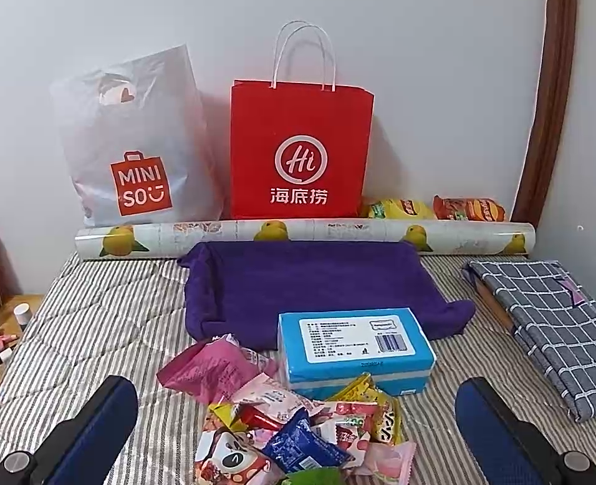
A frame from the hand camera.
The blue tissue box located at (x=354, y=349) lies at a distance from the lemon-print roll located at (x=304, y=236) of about 0.275 m.
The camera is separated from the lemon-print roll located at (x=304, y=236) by 0.615 m.
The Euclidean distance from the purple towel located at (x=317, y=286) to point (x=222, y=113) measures 0.364 m.
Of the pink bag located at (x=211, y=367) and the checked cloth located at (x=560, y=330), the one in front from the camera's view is the pink bag.
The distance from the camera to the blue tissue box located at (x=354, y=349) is 0.370 m.
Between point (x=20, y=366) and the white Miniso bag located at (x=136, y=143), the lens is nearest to point (x=20, y=366).
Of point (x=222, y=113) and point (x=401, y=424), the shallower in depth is point (x=401, y=424).
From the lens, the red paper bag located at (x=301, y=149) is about 0.603 m away.
